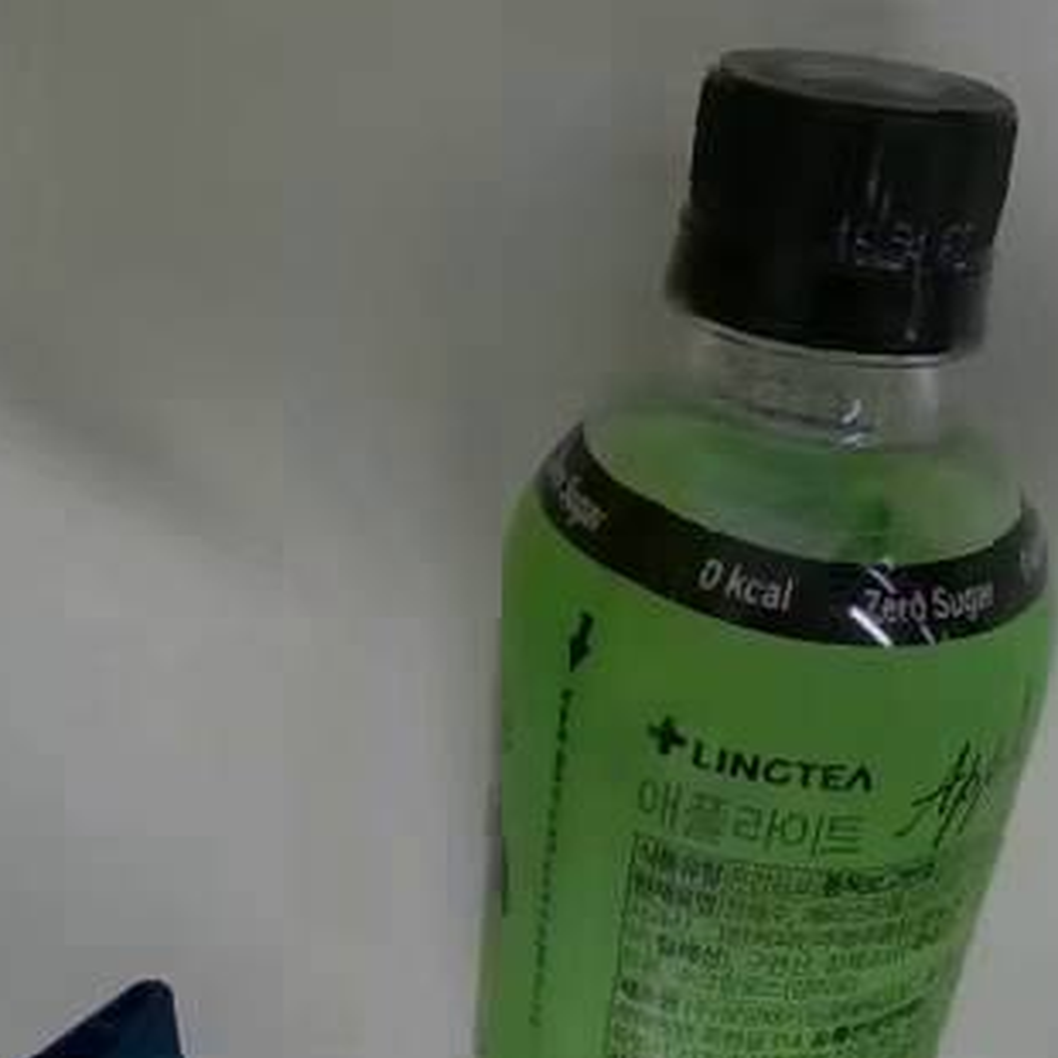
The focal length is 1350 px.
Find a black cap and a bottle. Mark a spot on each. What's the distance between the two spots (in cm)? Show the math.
Black cap: at (851, 199), depth ≈ 11.4 cm
Bottle: at (755, 960), depth ≈ 13.8 cm
Gap in the image plane ≈ 7.1 cm
Depth gap = 13.8 - 11.4 = 2.4 cm
Total distance = √(gap in the image plane² + depth gap²) = √(7.1² + 2.4²) = 7.5 cm
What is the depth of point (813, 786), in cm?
12.6
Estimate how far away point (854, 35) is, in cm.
15.0
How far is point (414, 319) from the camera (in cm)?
18.0
